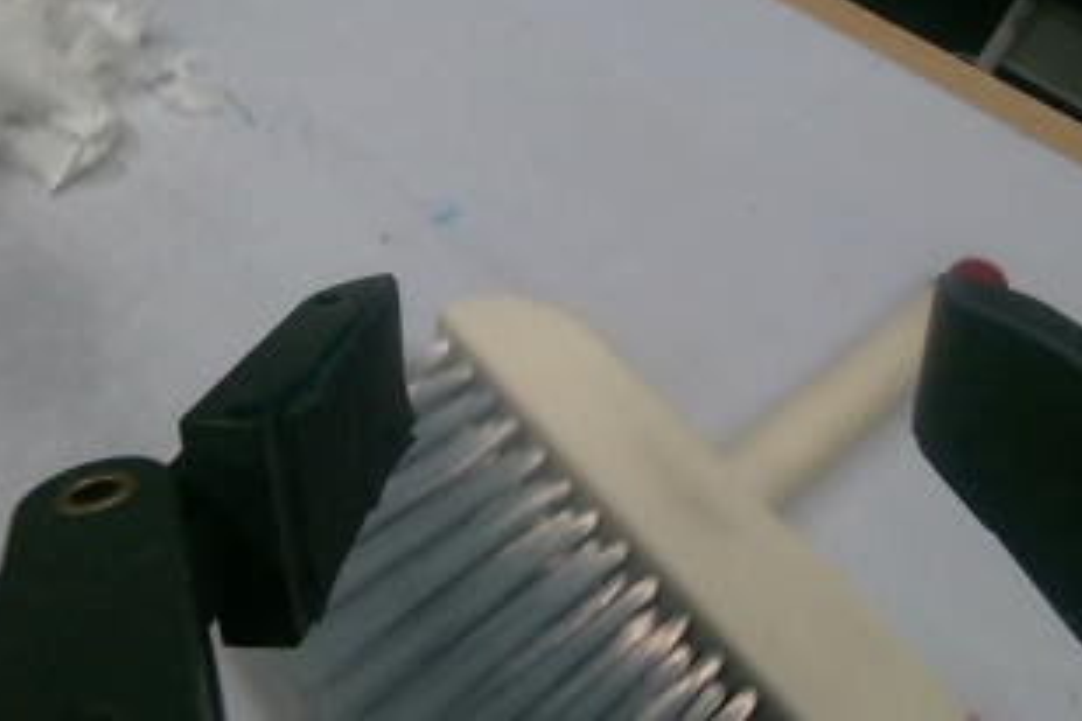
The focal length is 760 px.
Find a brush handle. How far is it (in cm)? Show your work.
Pixel: (810, 432)
Endpoints: (823, 368), (871, 425)
Apparent span = √((871 - 823)² + (425 - 368)²) = 75 px
Real span ≈ 2.2 cm
Depth = focal length × real span / apparent span = 760 × 2.2 / 75 = 22.3 cm
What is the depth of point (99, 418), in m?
0.178
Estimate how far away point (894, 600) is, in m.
0.191
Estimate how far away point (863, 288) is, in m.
0.271
